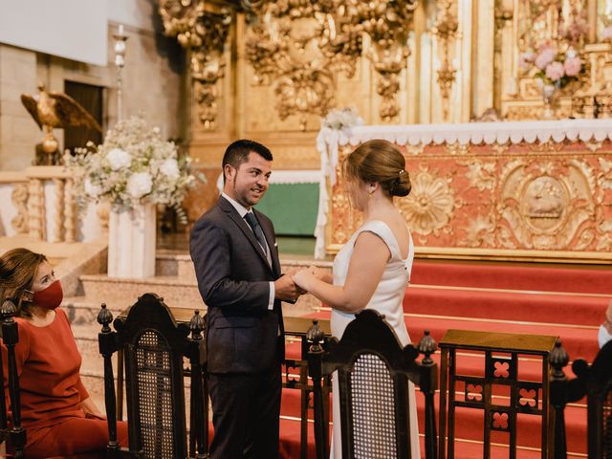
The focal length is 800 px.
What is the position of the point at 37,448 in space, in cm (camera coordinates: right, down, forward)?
(-113, 93, 340)

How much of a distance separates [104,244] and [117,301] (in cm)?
69

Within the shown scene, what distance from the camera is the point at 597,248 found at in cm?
612

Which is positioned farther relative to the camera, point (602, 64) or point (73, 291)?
point (602, 64)

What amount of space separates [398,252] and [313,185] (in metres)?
6.28

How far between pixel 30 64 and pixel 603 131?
6.21 metres

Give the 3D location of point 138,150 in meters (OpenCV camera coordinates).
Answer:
(-1.39, -0.66, 6.68)

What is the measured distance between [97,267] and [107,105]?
3809 mm

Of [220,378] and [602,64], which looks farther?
[602,64]

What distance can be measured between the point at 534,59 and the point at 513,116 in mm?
1735

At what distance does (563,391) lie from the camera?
2.32 metres

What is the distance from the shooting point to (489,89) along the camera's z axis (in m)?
9.05

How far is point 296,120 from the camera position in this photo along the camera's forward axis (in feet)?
33.5

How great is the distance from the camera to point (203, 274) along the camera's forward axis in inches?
119

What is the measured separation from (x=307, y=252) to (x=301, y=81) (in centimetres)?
311

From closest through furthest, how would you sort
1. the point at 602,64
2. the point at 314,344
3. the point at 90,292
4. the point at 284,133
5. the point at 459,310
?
the point at 314,344, the point at 459,310, the point at 90,292, the point at 602,64, the point at 284,133

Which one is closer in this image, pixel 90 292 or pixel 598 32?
pixel 90 292

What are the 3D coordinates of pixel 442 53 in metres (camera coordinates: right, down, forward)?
(1.57, -2.03, 9.24)

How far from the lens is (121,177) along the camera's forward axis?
21.5 feet

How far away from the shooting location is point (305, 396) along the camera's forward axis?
3.54 meters

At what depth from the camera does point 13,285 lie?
3.45 meters

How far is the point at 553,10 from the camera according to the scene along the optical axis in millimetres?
8805

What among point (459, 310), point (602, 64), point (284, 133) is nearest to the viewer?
point (459, 310)
